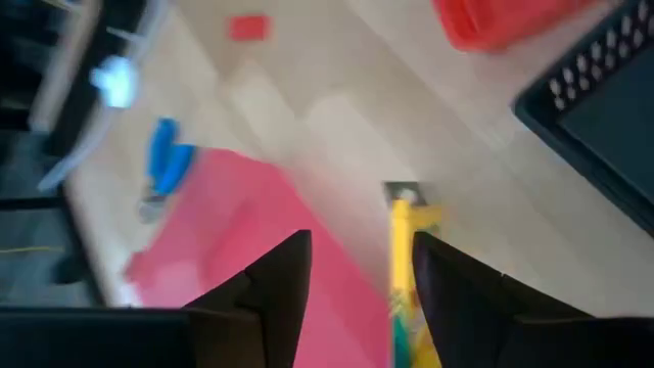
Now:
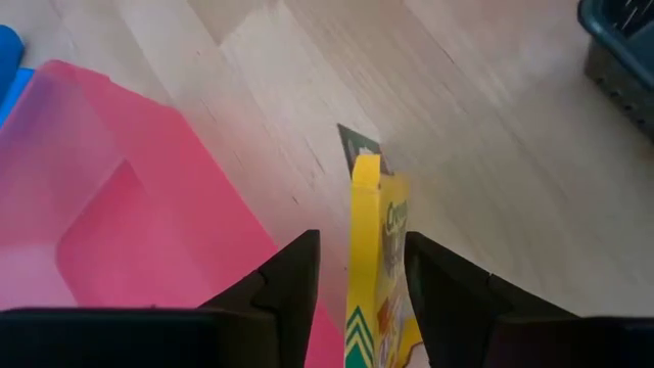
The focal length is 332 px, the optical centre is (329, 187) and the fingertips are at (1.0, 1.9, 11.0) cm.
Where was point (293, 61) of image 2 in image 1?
[352, 130]
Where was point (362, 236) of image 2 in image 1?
[399, 246]
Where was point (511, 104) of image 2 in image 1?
[507, 152]
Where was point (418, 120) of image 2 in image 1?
[443, 166]
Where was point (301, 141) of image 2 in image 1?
[362, 185]
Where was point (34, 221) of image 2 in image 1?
[186, 246]
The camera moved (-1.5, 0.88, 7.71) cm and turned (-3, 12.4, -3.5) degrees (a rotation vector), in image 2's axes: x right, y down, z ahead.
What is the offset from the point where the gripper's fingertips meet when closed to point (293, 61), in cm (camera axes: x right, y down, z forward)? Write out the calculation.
Same point in image 1: (352, 130)
Lens distortion: small
With the camera's turn undone = (352, 130) rotated by (3, -12.4, 3.5) degrees = (284, 111)
Parallax in y = 111 - 61 = 50 px
Pixels from centre = 111 - 187 = -76 px
Depth = (focal length * move down - pixels from centre * move ahead) / parallax = (332 * 0.88 - (-76) * 7.71) / 50 = (292.16 - (-585.96)) / 50 = 878.12 / 50 = 17.6 cm
Right of the camera = (x - centre x) * depth / focal length = (293 - 329) * 17.6 / 332 = -1.9 cm
Down from the camera = (y - centre y) * depth / focal length = (61 - 187) * 17.6 / 332 = -6.7 cm
From the fingertips = (right, down, depth) - fingertips = (-1.9, -6.7, 17.6) - (1.0, 1.9, 11.0) = (-2.9, -8.6, 6.6) cm
Between the fingers? no
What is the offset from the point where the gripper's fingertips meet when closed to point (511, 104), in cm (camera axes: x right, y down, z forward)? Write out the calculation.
Same point in image 1: (507, 152)
Lens distortion: small
With the camera's turn undone = (507, 152) rotated by (3, -12.4, 3.5) degrees = (426, 146)
Parallax in x = 426 - 511 = -85 px
Pixels from centre = 426 - 329 = 97 px
Depth = (focal length * move right - pixels from centre * move ahead) / parallax = (332 * (-1.5) - 97 * 7.71) / (-85) = (-498 - 747.87) / (-85) = -1245.87 / (-85) = 14.7 cm
Right of the camera = (x - centre x) * depth / focal length = (511 - 329) * 14.7 / 332 = 8.1 cm
Down from the camera = (y - centre y) * depth / focal length = (104 - 187) * 14.7 / 332 = -3.7 cm
From the fingertips = (right, down, depth) - fingertips = (8.1, -3.7, 14.7) - (1.0, 1.9, 11.0) = (7.1, -5.6, 3.7) cm
Between the fingers? no
